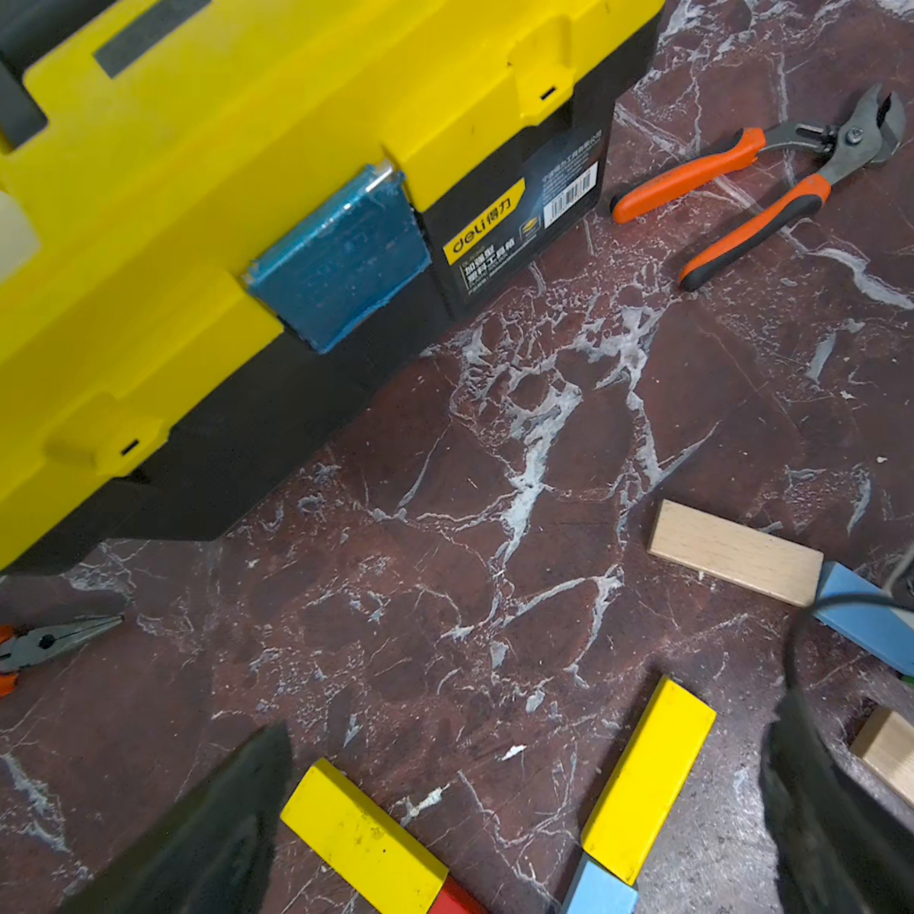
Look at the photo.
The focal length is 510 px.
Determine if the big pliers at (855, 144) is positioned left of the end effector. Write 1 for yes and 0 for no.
0

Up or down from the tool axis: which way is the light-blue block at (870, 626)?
down

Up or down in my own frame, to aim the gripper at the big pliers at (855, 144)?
up

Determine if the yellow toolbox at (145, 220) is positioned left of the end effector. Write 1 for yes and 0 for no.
1

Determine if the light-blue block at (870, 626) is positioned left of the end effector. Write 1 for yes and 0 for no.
0

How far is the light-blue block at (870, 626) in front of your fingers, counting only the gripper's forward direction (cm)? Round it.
14 centimetres

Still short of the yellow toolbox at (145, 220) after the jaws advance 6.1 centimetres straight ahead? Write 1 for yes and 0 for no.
1

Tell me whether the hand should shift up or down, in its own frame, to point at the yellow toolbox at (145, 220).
up

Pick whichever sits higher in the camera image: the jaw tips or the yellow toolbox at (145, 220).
the yellow toolbox at (145, 220)

